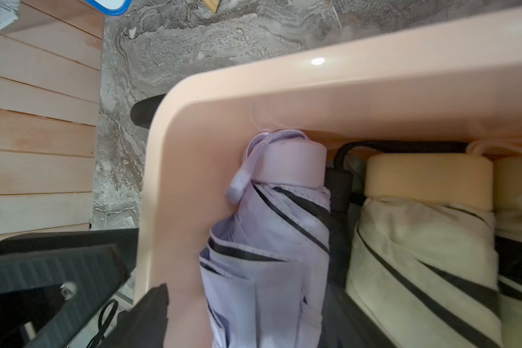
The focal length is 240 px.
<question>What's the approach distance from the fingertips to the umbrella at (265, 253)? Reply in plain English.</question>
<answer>In the pointing direction, the distance still to close between the jaws and the umbrella at (265, 253) is 0.028m.</answer>
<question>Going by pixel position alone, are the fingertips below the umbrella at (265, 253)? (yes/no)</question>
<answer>Yes.</answer>
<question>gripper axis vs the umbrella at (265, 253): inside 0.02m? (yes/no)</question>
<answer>Yes.</answer>
